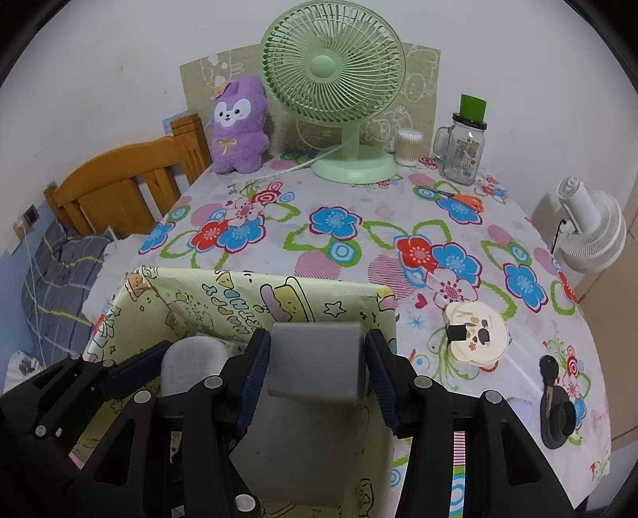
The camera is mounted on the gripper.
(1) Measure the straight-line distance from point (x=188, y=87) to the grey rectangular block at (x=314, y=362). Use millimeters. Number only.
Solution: 649
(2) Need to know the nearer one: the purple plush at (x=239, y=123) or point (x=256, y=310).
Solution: point (x=256, y=310)
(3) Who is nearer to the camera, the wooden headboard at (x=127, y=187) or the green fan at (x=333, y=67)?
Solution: green fan
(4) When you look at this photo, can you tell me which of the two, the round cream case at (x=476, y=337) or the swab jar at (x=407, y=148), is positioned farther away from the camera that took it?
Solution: swab jar
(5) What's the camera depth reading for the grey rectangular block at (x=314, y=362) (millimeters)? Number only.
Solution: 105
